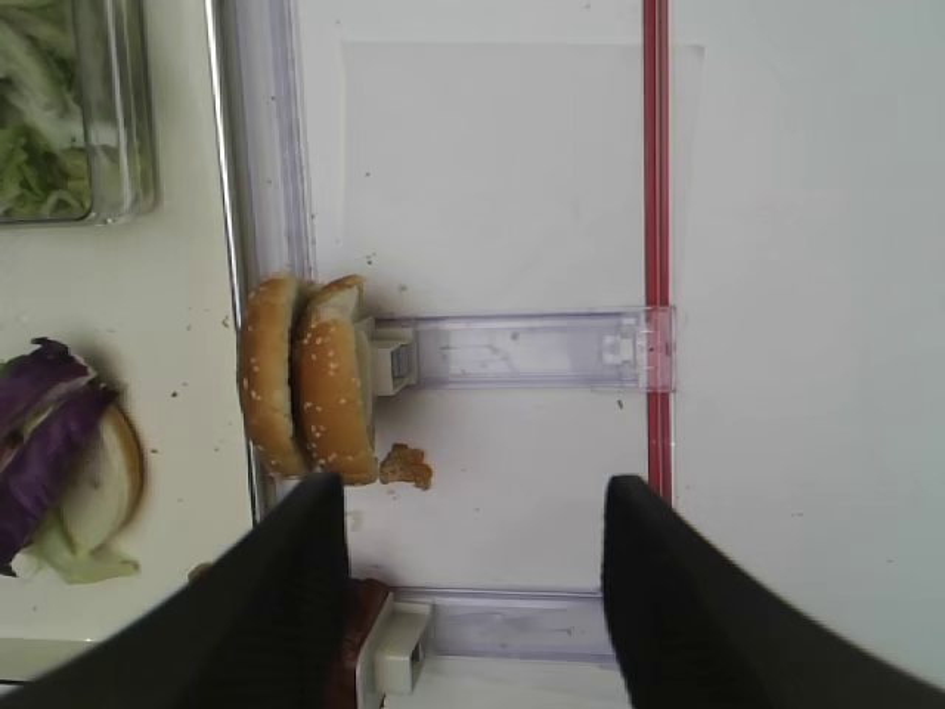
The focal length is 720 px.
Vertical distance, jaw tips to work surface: 20.7 cm
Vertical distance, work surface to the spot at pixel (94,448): 1.7 cm
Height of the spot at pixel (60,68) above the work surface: 2.7 cm
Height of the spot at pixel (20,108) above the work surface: 2.4 cm
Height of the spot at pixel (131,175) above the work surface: 3.5 cm
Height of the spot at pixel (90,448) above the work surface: 1.7 cm
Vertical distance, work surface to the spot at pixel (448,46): 0.0 cm
